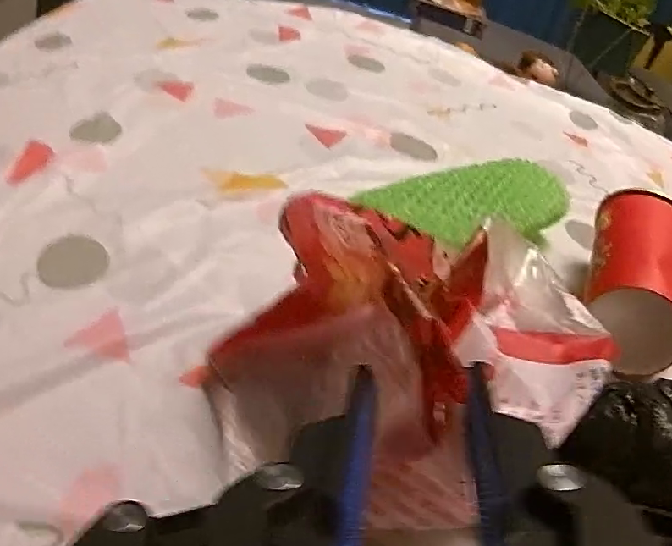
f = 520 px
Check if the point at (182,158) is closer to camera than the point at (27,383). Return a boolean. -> false
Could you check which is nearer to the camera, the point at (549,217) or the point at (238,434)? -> point at (238,434)
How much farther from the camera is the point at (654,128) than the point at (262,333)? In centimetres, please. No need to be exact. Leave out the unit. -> 66
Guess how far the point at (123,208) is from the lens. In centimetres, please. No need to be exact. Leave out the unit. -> 22
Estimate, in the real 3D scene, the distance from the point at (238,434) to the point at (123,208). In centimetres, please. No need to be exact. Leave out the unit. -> 12
